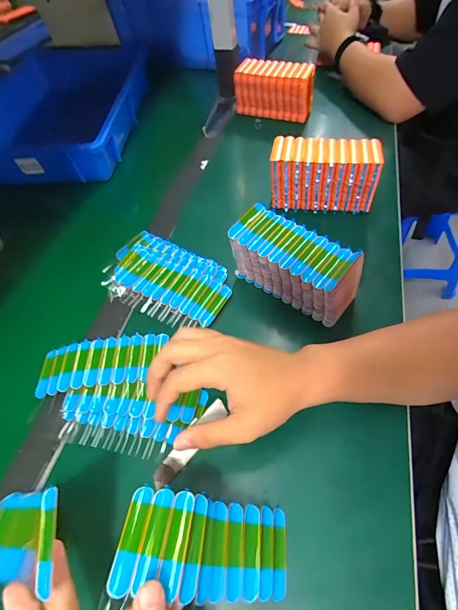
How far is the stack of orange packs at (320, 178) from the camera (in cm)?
52.4
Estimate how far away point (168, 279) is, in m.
0.457
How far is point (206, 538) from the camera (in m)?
0.245
